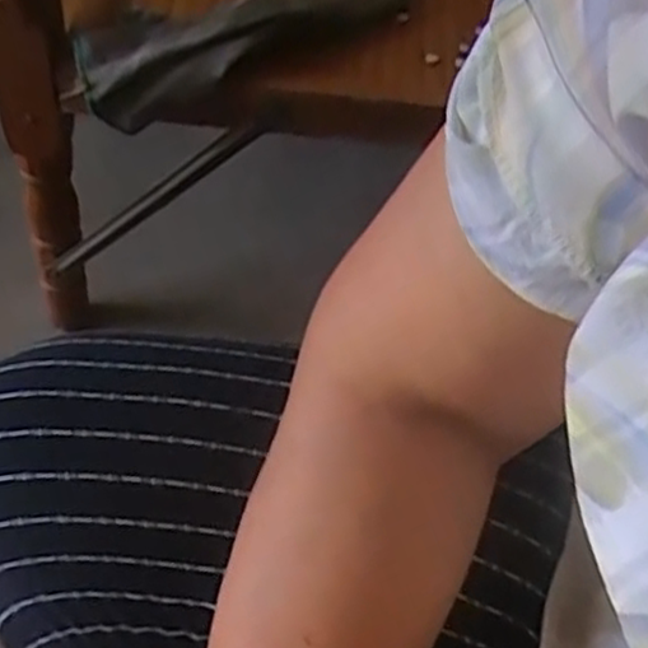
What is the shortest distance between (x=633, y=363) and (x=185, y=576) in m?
0.20

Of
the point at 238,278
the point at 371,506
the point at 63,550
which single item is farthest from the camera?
the point at 238,278

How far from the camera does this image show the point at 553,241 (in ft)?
0.77

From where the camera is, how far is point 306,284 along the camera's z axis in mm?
1043

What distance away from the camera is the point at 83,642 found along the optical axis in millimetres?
346

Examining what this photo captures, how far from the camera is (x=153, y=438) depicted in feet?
1.14

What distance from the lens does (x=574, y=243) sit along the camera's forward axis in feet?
0.77

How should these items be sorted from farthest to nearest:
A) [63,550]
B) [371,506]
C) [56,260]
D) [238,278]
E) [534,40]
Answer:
[238,278] → [56,260] → [63,550] → [371,506] → [534,40]

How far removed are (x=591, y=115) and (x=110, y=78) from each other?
1.753 ft

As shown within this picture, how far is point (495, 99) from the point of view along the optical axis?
9.49 inches

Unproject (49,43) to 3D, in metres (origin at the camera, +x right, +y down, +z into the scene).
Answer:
(-0.228, -0.232, 0.753)

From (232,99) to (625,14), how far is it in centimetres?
52.3

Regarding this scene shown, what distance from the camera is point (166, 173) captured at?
75.1cm

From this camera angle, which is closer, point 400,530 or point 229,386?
point 400,530

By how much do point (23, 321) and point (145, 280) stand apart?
169mm

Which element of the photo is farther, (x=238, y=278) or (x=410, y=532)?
(x=238, y=278)

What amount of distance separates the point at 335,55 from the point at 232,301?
0.35 m

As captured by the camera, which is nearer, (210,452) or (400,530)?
(400,530)

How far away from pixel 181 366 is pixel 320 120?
15.35 inches

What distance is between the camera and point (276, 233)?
0.93 meters

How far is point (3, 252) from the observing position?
1146 millimetres

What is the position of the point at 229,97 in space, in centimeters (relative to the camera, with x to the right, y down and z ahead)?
(-7.1, -17.1, 68.6)

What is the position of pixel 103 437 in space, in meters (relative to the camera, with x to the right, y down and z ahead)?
(-0.084, 0.043, 0.342)
